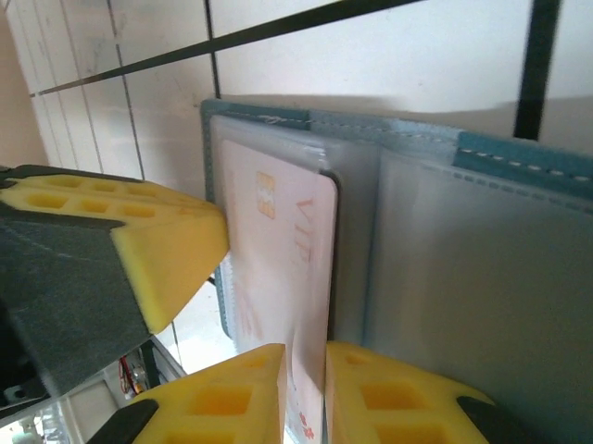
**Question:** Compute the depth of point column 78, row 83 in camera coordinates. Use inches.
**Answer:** It's roughly 10.8 inches from the lens.

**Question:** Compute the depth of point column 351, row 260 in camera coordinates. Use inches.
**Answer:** It's roughly 3.4 inches from the lens.

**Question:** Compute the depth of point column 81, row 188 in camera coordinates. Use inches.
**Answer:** It's roughly 4.6 inches from the lens.

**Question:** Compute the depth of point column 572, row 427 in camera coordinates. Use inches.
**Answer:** It's roughly 2.5 inches from the lens.

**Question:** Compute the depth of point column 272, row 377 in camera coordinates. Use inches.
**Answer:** It's roughly 2.8 inches from the lens.

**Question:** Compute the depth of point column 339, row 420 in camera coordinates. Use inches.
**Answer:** It's roughly 2.5 inches from the lens.

